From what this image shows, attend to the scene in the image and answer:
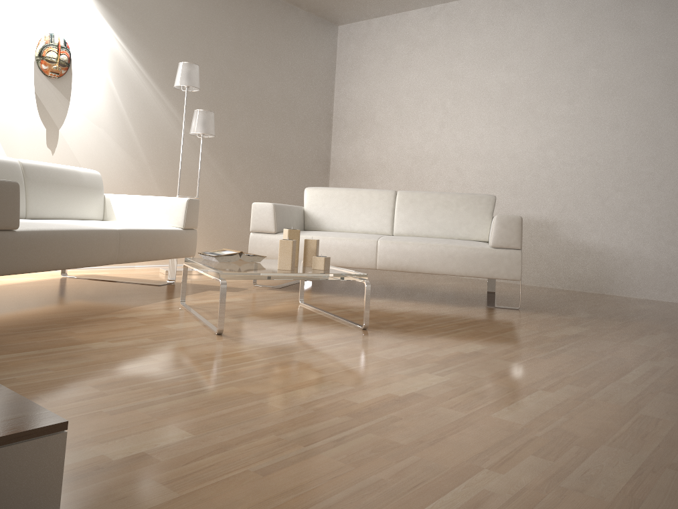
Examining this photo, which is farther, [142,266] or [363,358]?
[142,266]

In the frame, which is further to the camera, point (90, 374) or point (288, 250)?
point (288, 250)

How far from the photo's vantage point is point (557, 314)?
362 cm

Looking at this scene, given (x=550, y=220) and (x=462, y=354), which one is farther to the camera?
(x=550, y=220)

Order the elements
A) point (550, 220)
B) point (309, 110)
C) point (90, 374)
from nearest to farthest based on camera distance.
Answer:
point (90, 374) < point (550, 220) < point (309, 110)

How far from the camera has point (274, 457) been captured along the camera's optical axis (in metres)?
1.29

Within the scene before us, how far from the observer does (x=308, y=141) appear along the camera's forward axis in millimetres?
6475

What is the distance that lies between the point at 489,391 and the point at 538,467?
22.0 inches

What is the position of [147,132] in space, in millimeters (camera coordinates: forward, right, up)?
(4913, -1637, 1036)

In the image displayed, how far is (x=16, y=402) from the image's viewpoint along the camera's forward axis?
3.49 ft

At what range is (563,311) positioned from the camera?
3.75 m

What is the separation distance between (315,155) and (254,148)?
93cm

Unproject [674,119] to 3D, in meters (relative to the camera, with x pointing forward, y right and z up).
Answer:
(4.55, 2.67, 1.06)

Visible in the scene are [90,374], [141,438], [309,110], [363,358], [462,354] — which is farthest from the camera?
[309,110]

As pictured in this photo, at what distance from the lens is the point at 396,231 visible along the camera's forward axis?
4355mm

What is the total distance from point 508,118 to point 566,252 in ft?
4.38

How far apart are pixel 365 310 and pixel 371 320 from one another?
0.30m

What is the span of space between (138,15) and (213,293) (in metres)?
2.62

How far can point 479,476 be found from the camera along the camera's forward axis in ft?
4.13

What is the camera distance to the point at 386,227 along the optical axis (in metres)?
4.37

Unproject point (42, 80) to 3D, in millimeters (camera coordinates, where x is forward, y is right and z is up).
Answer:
(4192, -2195, 1279)

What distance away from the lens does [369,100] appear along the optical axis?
253 inches

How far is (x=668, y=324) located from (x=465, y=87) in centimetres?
308
